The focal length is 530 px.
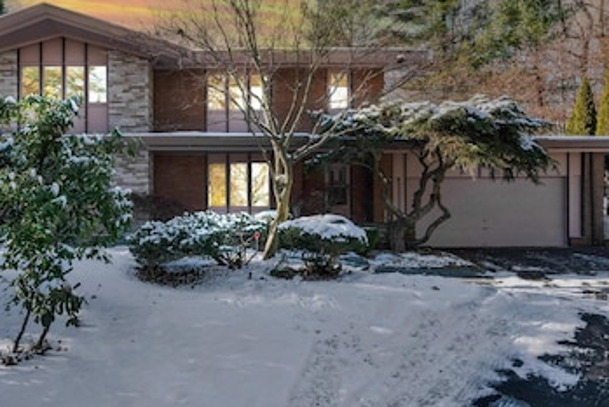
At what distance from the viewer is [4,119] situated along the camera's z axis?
17.2ft

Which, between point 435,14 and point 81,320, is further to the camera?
point 435,14

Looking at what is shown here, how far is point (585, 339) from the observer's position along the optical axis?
683 cm

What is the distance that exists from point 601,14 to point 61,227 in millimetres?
27465

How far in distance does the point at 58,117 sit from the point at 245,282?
13.6 ft

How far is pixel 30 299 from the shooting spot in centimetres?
476

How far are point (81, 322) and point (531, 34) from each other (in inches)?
977

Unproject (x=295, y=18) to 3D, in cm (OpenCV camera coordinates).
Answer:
(-25, -383, 1134)

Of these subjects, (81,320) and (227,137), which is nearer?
(81,320)

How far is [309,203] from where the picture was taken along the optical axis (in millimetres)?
16140

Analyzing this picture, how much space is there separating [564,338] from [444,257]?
6.34 metres

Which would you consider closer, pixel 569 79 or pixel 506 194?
pixel 506 194

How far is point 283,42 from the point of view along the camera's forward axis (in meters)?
11.6

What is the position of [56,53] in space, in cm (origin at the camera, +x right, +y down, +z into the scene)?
(-696, -422, 1416)

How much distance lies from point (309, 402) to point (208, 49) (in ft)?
27.2

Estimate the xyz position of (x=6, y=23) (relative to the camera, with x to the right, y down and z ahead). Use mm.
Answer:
(-7813, -4726, 13037)

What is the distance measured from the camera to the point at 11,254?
4.58 metres

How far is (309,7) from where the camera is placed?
11.4 metres

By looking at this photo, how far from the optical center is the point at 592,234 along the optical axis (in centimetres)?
1665

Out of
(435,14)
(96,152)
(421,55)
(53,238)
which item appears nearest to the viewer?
(53,238)

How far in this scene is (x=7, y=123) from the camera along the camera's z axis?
17.6ft

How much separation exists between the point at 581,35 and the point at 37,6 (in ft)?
75.8

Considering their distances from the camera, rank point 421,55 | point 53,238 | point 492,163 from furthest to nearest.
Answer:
point 421,55 → point 492,163 → point 53,238
